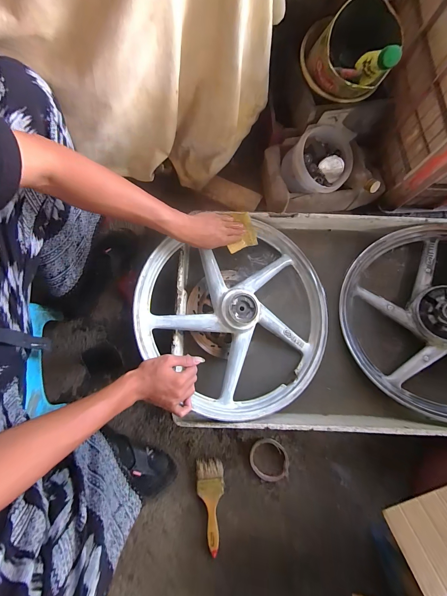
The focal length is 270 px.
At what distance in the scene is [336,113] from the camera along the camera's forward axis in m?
0.567

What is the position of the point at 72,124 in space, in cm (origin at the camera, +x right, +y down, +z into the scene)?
(-28.7, -33.2, 49.5)

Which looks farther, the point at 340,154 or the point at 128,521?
the point at 340,154

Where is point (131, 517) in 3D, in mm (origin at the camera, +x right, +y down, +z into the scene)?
(-157, 372, 483)

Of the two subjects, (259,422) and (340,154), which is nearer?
(259,422)

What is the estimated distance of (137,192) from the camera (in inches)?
17.91

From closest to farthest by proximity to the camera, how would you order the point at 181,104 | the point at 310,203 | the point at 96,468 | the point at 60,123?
the point at 60,123 → the point at 96,468 → the point at 181,104 → the point at 310,203

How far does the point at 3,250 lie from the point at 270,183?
608mm

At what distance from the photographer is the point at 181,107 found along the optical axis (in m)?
0.616

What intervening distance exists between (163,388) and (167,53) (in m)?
0.577

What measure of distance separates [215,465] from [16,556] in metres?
0.401

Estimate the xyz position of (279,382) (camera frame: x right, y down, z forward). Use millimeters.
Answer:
(127, 188, 616)

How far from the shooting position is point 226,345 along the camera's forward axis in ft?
2.107

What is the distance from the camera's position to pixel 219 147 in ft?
2.081

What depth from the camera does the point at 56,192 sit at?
388mm

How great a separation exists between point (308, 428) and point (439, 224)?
1.897 ft

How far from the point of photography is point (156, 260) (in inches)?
22.31

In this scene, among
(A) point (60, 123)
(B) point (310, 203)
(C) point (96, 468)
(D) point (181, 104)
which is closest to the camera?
(A) point (60, 123)

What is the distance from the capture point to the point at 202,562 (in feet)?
1.983

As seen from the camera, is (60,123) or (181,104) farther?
(181,104)

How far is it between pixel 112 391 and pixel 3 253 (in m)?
0.288

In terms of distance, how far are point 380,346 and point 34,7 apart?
104.8 cm

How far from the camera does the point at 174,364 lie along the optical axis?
0.505 metres
